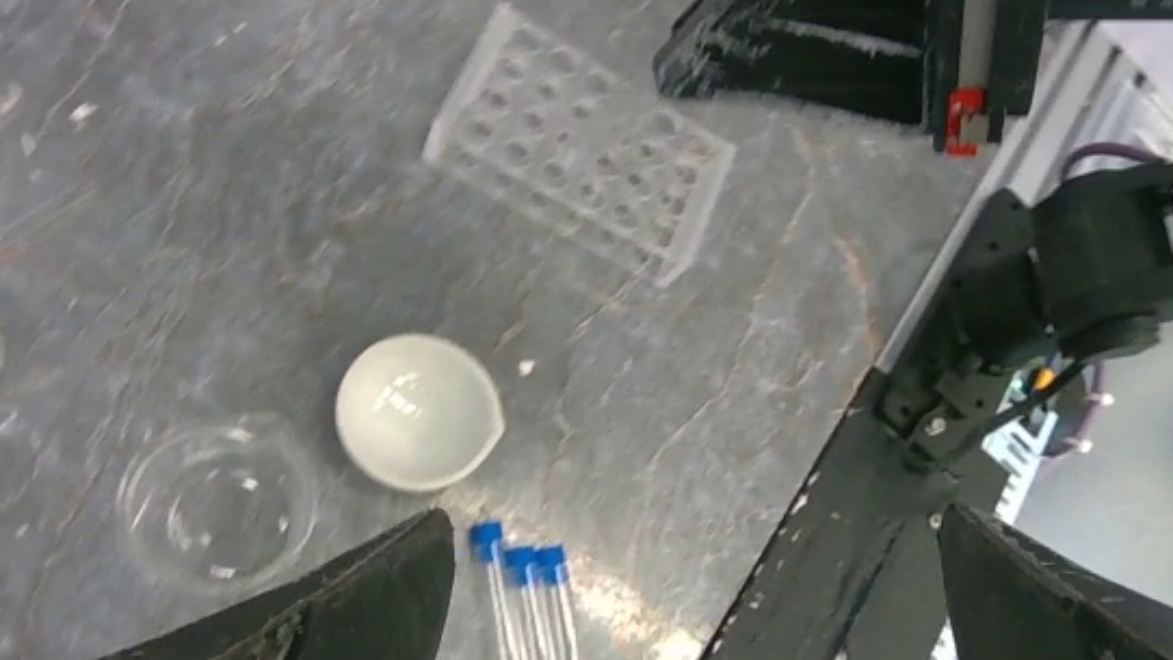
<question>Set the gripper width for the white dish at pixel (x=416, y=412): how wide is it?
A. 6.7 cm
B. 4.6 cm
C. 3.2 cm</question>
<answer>A.</answer>
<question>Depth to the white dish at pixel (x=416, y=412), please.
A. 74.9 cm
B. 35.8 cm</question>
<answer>B.</answer>
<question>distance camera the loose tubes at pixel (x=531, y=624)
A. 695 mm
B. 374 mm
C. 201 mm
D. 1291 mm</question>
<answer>B.</answer>
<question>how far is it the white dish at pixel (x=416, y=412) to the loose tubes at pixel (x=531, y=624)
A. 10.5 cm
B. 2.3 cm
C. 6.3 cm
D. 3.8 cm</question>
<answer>A.</answer>
